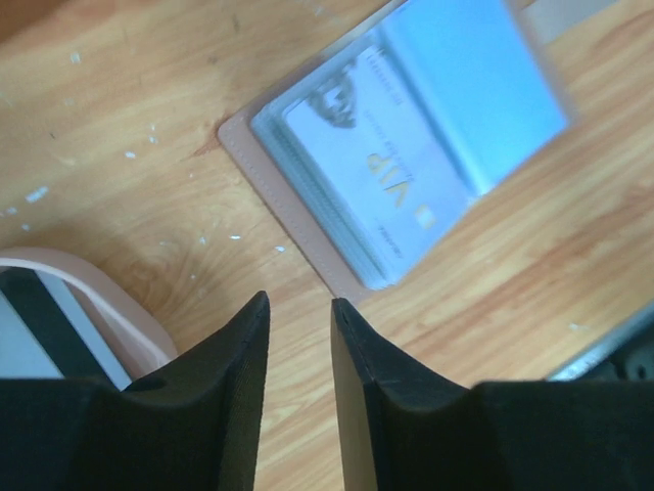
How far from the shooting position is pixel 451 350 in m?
0.243

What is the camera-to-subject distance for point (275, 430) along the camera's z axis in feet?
0.699

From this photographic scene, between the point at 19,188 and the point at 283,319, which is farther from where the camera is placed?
the point at 283,319

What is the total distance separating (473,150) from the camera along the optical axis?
217 mm

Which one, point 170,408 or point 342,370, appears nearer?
point 170,408

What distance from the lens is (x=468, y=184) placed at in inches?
8.73

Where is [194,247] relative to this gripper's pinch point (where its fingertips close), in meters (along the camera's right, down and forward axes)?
(-0.048, -0.019, 0.040)

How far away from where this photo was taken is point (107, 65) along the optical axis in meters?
0.168

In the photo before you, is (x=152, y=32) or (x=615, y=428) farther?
(x=152, y=32)

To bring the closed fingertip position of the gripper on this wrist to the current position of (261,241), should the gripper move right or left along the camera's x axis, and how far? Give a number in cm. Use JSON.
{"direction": "left", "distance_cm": 2.1}

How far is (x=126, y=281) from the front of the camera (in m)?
0.180

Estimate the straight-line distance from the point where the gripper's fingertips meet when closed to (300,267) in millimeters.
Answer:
59

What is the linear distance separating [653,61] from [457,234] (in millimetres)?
161

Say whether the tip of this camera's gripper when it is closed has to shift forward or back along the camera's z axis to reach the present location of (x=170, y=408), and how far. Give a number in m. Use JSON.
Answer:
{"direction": "back", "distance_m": 0.107}

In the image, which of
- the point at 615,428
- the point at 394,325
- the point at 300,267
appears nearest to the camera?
the point at 615,428

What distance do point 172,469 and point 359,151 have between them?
0.516 feet

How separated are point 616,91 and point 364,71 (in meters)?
0.165

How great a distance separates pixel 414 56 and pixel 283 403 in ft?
0.567

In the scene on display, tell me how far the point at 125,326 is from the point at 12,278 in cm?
4.4

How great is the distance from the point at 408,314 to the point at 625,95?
0.180 metres

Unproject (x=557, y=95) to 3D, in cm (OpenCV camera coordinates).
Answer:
(12.4, -8.1, 24.5)

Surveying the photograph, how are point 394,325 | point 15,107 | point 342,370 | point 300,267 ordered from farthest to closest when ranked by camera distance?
point 394,325 > point 300,267 > point 15,107 > point 342,370

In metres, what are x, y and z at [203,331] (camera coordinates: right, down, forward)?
(-0.055, 0.039, 0.195)

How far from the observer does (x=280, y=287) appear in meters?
0.204

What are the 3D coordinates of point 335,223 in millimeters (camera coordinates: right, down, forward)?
(3, -10, 195)

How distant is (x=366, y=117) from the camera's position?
0.625 feet

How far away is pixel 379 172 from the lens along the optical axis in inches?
7.67
